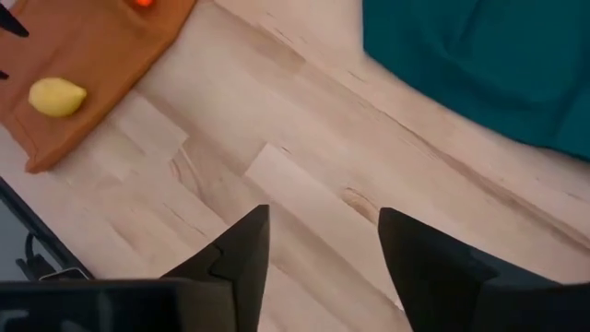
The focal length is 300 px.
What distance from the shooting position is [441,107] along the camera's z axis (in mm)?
281

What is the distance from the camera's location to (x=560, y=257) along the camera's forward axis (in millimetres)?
252

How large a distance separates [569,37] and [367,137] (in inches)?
7.63

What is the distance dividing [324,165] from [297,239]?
0.254 feet

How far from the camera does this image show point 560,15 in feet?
0.87

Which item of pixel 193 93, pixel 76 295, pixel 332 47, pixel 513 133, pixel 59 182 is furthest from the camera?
pixel 59 182

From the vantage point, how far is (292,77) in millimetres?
315

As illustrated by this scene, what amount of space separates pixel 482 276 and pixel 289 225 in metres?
0.24

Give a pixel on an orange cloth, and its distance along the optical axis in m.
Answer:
(88,64), 0.364 m

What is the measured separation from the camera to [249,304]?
0.241 feet

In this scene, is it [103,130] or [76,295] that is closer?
[76,295]

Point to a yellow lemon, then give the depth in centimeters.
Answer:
[57, 97], 33.4 centimeters

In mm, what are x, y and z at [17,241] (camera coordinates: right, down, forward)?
(-337, 89, 365)

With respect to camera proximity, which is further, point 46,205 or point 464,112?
point 46,205

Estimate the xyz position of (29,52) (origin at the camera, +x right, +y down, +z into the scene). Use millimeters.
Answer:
(-341, -152, 386)

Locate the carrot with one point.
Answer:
(143,4)

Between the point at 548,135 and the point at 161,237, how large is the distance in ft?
1.26

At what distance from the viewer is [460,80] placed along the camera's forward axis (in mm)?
272

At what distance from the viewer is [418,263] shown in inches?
3.21

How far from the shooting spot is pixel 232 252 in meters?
0.07
